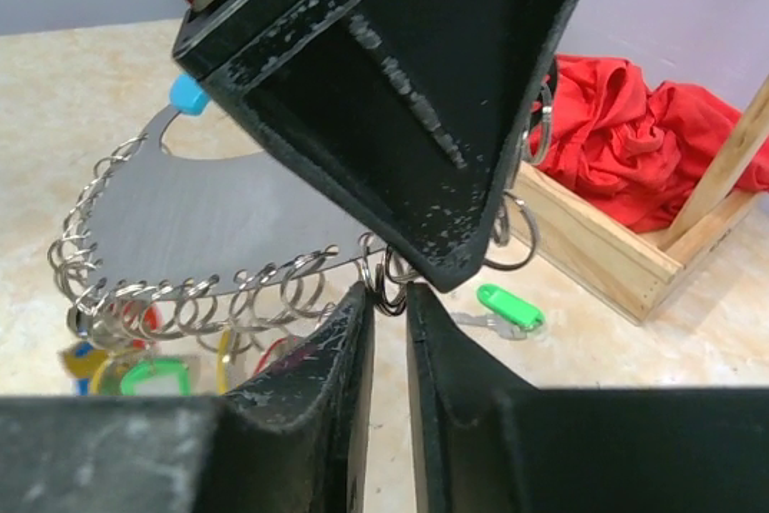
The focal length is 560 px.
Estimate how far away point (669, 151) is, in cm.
47.0
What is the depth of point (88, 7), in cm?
61.3
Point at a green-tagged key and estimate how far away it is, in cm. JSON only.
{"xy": [496, 298], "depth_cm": 37.8}
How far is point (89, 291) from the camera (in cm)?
17.7
